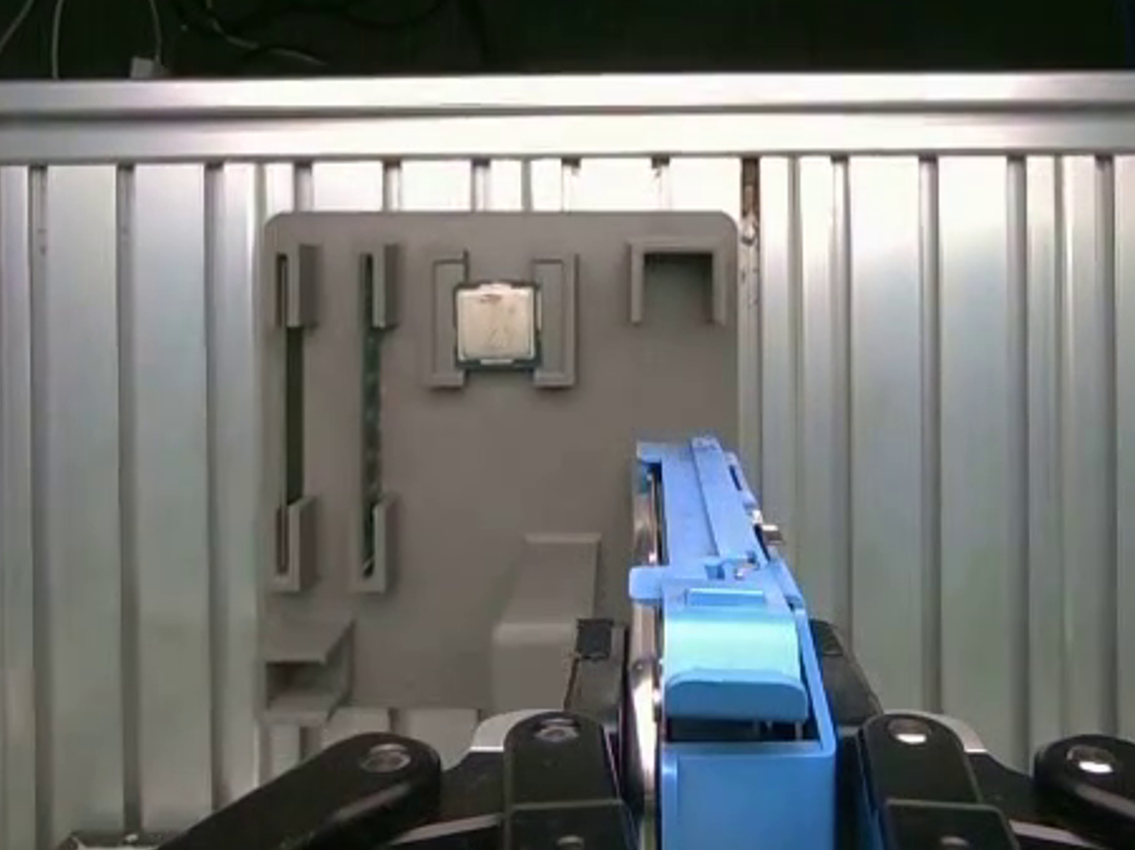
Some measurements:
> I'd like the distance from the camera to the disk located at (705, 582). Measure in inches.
5.7 in
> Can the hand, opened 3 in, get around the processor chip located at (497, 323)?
Yes
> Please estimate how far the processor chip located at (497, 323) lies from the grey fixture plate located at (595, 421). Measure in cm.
6.1 cm
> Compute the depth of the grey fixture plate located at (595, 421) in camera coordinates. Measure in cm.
43.5 cm
